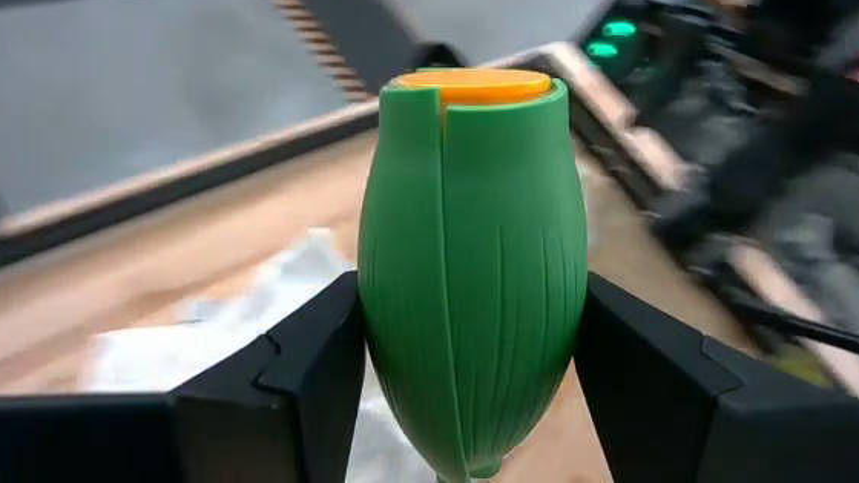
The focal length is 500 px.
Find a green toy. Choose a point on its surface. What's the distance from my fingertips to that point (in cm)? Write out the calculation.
Where the fingertips would meet: pixel (476, 298), depth ~ 11.0 cm
Green toy: pixel (474, 235), depth ~ 8.0 cm
Forward = object depth - fingertip depth = 8.0 - 11.0 = -3.0 cm
Right of the fingertips ~ -0.3 cm
Down from the fingertips ~ -1.5 cm
Distance = sqrt(forward**2 + right**2 + down**2) = sqrt((-3.0)**2 + (-0.3)**2 + (-1.5)**2) = 3.4 cm
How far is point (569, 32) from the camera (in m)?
2.715
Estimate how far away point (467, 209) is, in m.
0.079
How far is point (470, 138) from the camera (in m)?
0.077
